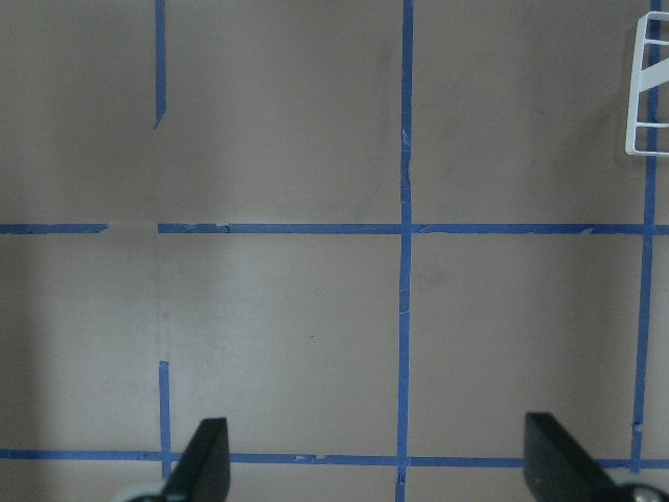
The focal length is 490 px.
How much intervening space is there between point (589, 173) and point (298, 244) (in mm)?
294

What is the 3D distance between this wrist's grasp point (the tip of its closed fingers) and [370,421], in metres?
0.360

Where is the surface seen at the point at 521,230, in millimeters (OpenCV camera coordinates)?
(182, -20, 481)

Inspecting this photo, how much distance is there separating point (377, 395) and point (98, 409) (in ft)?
0.957

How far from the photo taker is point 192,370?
1.646 ft

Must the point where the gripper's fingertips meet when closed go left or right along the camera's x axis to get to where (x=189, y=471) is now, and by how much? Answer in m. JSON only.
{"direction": "left", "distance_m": 0.047}

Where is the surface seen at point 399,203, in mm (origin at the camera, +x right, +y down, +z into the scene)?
(63, -47, 483)

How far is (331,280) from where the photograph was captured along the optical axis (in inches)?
19.31

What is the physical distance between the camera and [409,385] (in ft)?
1.626

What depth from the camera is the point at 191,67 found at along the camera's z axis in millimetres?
480

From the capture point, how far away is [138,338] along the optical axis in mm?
501

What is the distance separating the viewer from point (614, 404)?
19.29 inches

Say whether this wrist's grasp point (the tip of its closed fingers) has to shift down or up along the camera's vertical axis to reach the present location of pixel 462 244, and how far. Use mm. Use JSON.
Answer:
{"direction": "up", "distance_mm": 65}

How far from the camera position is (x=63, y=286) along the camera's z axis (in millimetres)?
499

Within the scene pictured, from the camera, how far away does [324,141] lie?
0.481 meters

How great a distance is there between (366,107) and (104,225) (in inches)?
11.41

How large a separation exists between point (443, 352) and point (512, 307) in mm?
82

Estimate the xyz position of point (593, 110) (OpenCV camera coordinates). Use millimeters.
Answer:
(249, -137, 471)

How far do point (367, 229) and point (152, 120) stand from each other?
241mm

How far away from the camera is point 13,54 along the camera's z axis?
0.484 m

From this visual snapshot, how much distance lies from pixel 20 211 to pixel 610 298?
1.978 ft

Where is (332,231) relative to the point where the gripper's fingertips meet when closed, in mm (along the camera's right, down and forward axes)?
(-15, -77, 327)
